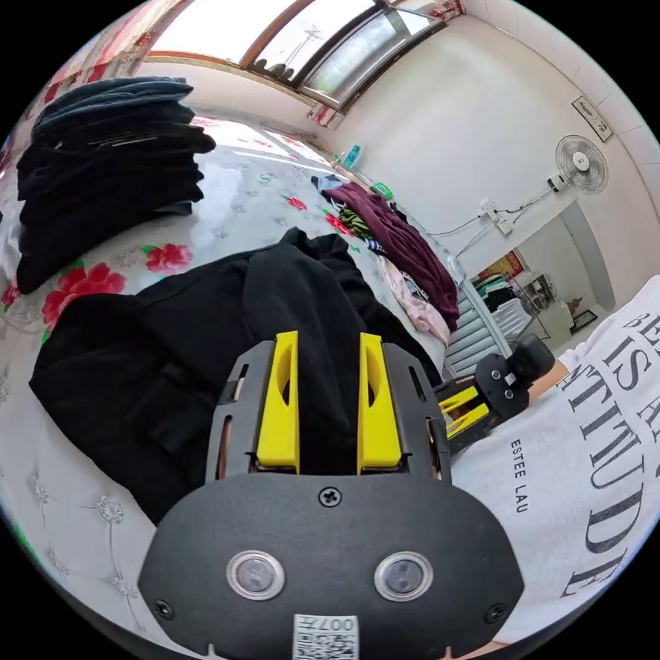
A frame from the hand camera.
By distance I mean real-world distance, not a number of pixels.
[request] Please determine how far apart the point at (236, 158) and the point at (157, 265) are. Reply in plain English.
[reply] About 0.602 m, straight-line.
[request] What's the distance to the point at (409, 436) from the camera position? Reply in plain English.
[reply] About 0.066 m from the camera.
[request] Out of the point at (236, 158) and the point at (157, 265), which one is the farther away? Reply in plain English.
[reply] Probably the point at (236, 158).
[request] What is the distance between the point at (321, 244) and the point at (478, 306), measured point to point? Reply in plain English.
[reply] Estimated: 1.623 m.
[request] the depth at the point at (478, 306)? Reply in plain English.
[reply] Somewhere near 1.468 m.
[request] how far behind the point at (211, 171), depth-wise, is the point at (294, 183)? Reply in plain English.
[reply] by 0.229 m
